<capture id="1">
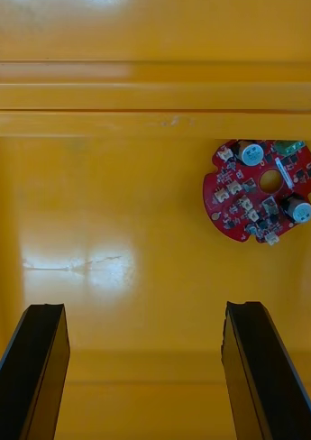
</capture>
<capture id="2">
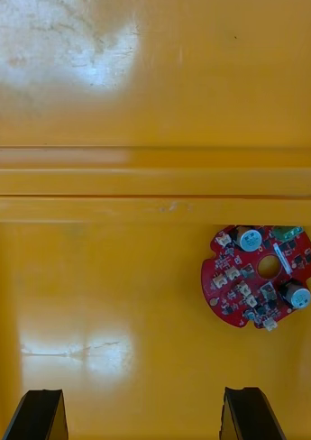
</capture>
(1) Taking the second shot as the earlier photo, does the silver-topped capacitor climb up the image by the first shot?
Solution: Yes
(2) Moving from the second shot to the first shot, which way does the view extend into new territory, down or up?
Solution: Down
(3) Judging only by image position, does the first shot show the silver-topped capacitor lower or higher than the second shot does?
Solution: Higher
